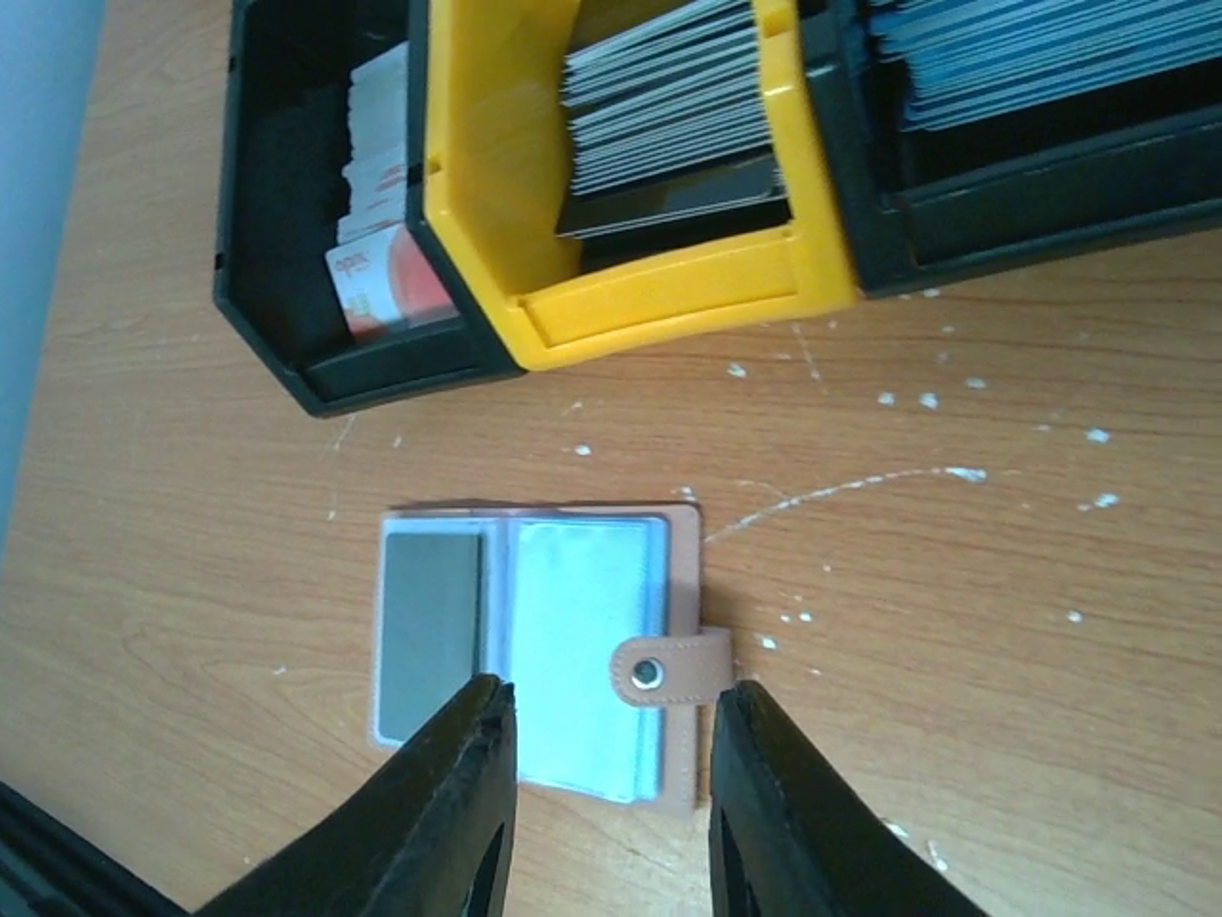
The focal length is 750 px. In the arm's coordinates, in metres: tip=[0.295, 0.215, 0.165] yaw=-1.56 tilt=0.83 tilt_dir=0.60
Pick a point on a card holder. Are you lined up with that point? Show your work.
Card holder: pixel (569, 602)
Where the gripper would land if it went straight down: (890, 637)
Offset right in the image ≈ -0.110 m
Offset up in the image ≈ 0.010 m
Image right, in the arm's axes = (cos(yaw), sin(yaw)) = (cos(-1.56), sin(-1.56)) = (0.011, -1.000)
Image up, in the arm's axes = (-sin(yaw), cos(yaw)) = (1.000, 0.011)
Move = offset right × image right + offset up × image up = -0.110 × (0.011, -1.000) + 0.010 × (1.000, 0.011) = (0.009, 0.110) m
Target = tip + move = (0.295, 0.215) + (0.009, 0.110) = (0.304, 0.325) m
Length of the move = √(0.009² + 0.110²) = 0.110 m
Lined up (within 0.02 m)? 0.110 ≥ 0.02, so no
